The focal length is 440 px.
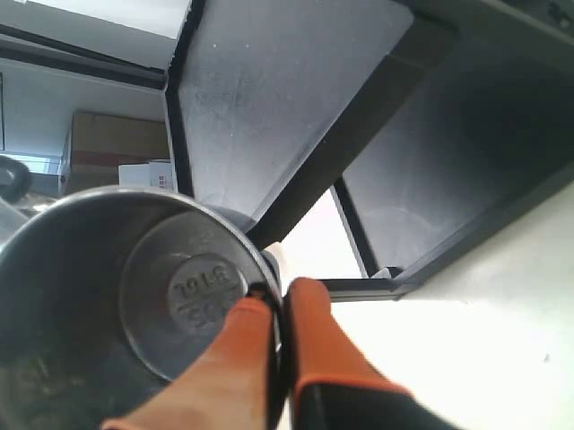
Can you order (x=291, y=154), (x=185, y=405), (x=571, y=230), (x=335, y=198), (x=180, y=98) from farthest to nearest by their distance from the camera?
1. (x=335, y=198)
2. (x=180, y=98)
3. (x=571, y=230)
4. (x=291, y=154)
5. (x=185, y=405)

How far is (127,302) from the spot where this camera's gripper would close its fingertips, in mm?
64

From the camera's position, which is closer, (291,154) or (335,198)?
(291,154)

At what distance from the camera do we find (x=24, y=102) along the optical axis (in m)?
2.456

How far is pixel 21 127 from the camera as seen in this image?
2.591 meters

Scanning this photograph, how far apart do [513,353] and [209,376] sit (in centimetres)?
27.2

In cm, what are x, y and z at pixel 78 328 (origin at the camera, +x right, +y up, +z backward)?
(-6.7, -4.2, -14.5)

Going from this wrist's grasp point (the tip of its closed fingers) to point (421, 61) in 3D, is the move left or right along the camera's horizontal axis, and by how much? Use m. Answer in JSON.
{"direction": "right", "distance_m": 0.049}

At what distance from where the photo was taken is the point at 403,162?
0.367 metres

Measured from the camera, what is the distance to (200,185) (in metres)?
0.316

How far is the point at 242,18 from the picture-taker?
0.273 meters

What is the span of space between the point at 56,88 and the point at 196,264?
2650 millimetres

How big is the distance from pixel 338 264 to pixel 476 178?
7.11 inches

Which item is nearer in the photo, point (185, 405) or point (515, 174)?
point (185, 405)

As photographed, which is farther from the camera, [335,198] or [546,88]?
[335,198]

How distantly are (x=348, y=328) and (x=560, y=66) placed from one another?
0.308 meters

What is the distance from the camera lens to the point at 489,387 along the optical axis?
11.61 inches

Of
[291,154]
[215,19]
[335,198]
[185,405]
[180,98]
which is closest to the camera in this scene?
[185,405]

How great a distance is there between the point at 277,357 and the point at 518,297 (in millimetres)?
226

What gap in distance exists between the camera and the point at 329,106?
0.183 meters

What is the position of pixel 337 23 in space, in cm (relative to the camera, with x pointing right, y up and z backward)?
(2.2, 7.2, -18.5)

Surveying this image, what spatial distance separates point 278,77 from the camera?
0.739 ft

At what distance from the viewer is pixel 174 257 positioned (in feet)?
0.506

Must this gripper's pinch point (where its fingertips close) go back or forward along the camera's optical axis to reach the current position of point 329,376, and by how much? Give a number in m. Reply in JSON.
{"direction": "back", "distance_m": 0.047}

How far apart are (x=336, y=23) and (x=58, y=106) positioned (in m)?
2.716

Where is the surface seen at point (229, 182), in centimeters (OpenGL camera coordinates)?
(-3.4, 0.9, -26.9)

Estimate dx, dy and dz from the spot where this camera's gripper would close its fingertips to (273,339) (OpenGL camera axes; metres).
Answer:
(-0.002, 0.001, 0.025)
